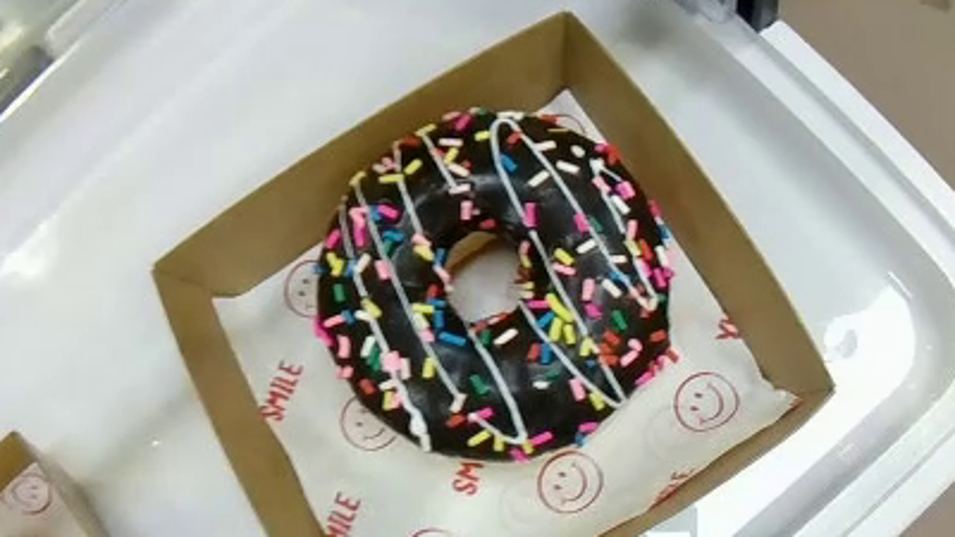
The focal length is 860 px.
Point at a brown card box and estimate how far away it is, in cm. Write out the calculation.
Location: (266, 230)
Endpoints: (238, 481), (720, 198)
Size in the image = √((720 − 238)² + (481 − 198)²) = 559 px
Actual size ≈ 14.9 cm
Depth = focal length × actual size ÷ size in the image = 860 × 14.9 ÷ 559 = 22.9 cm
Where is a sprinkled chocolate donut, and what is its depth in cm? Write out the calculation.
Location: (514, 385)
Endpoints: (318, 285), (667, 285)
Size in the image = 667 − 318 = 349 px
Actual size ≈ 9.0 cm
Depth = focal length × actual size ÷ size in the image = 860 × 9.0 ÷ 349 = 22.2 cm
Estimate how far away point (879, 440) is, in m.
0.217
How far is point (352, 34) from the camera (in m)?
0.272
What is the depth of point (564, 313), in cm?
20.9
